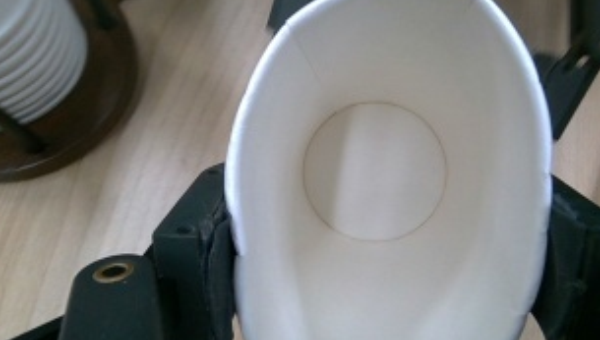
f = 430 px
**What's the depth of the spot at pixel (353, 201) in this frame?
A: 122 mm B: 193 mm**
A: 122 mm

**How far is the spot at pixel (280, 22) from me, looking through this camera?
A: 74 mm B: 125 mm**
B: 125 mm

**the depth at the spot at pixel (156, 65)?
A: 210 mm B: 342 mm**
A: 210 mm

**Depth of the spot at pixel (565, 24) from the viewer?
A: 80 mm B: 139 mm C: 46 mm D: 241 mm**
D: 241 mm

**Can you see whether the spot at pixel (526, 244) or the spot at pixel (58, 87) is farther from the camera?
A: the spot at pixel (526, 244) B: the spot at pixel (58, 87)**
B: the spot at pixel (58, 87)

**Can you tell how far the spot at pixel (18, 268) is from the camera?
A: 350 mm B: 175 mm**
B: 175 mm

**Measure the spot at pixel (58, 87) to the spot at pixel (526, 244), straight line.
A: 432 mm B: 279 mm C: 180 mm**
C: 180 mm

